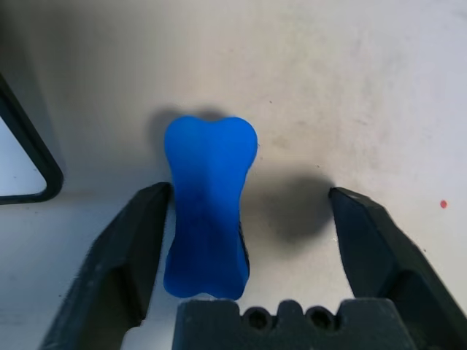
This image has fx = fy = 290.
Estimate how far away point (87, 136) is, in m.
0.129
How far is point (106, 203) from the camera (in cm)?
13.2
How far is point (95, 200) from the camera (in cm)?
13.2
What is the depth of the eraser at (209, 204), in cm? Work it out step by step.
Actual size ~ 7.2 cm
Edge pixels: (208, 294), (211, 121)
Size in pixels = sqrt((211 - 208)**2 + (294 - 121)**2) = 173 px
Depth = focal length * actual size / size in pixels = 290 * 7.2 / 173 = 12.1 cm
